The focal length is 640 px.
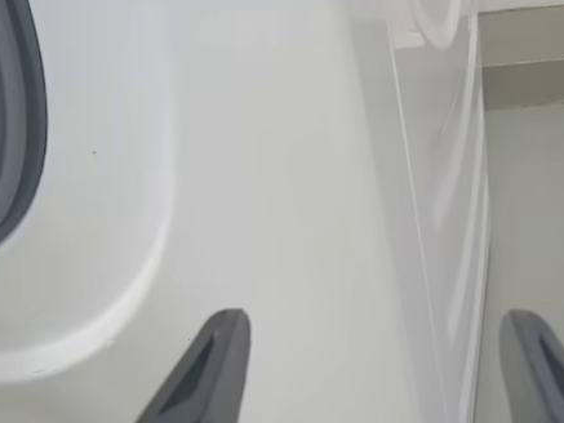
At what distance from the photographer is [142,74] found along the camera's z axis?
232mm

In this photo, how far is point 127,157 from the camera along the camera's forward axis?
0.863 ft

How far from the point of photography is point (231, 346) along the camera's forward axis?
98mm

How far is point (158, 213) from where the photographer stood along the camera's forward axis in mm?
261

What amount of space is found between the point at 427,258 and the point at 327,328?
0.185 feet

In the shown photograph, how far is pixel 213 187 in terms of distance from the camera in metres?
0.236

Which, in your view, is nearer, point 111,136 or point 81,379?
point 111,136

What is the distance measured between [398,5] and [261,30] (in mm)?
64

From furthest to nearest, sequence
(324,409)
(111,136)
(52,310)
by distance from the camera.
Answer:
(52,310), (324,409), (111,136)

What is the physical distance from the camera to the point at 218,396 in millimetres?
88

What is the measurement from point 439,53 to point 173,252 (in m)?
0.173

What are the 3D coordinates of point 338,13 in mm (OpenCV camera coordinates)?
(17, -57, 184)

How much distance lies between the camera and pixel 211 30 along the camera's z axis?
0.199m

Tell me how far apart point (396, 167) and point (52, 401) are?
25.2 centimetres

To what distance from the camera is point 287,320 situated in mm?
267

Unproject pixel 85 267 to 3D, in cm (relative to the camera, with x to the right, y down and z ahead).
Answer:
(-9.3, 2.7, 31.5)

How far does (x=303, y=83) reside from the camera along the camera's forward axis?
19.8 centimetres

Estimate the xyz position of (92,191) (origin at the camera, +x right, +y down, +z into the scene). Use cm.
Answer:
(-8.1, -0.9, 28.4)

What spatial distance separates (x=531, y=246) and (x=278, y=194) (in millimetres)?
497

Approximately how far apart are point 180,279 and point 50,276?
0.093m

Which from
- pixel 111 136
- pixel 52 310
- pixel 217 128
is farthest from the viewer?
pixel 52 310

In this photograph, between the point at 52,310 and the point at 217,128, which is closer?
the point at 217,128
